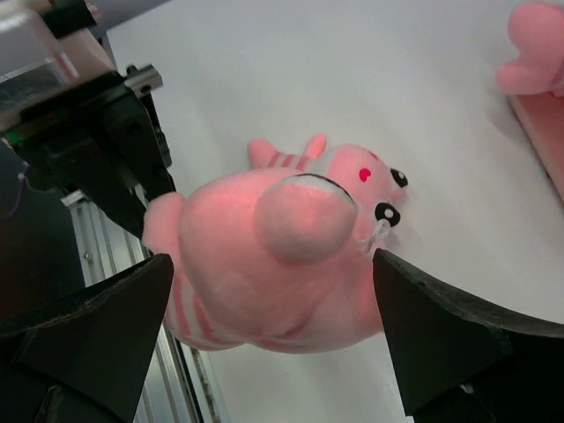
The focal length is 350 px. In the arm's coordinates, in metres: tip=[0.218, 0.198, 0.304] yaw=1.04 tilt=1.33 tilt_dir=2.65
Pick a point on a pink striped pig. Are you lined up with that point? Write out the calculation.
Pink striped pig: at (270, 246)
Where the gripper would land if it went straight down: (271, 259)
Error right in the picture ≈ 0.002 m
Error up in the picture ≈ 0.001 m
Picture right, in the arm's axes = (cos(yaw), sin(yaw)) = (cos(1.04), sin(1.04)) = (0.506, 0.862)
Picture up, in the arm's axes = (-sin(yaw), cos(yaw)) = (-0.862, 0.506)
Move = error right × picture right + error up × picture up = 0.002 × (0.506, 0.862) + 0.001 × (-0.862, 0.506) = (0.000, 0.002) m
Target = tip + move = (0.218, 0.198) + (0.000, 0.002) = (0.218, 0.200) m
Distance to move = √(0.000² + 0.002²) = 0.002 m
Lined up (within 0.02 m)? 0.002 < 0.02, so yes
